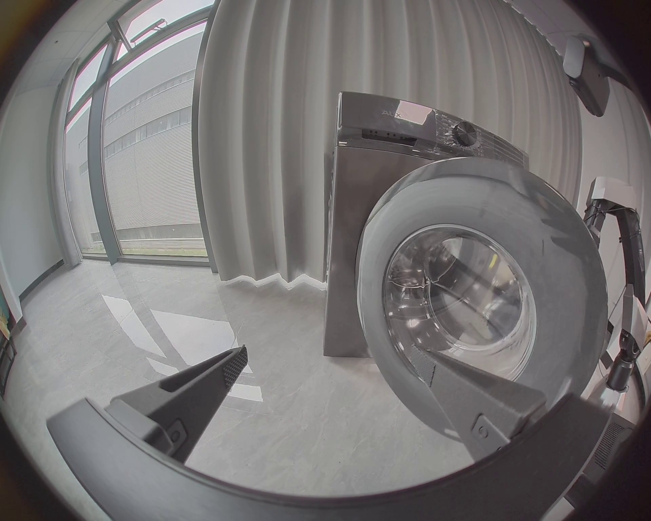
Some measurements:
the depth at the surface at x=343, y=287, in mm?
494
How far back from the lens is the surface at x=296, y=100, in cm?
66.6
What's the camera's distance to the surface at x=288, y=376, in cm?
58.7
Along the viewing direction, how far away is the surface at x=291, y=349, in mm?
700
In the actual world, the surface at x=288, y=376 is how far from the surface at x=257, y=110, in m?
1.207
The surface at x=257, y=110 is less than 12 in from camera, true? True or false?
false
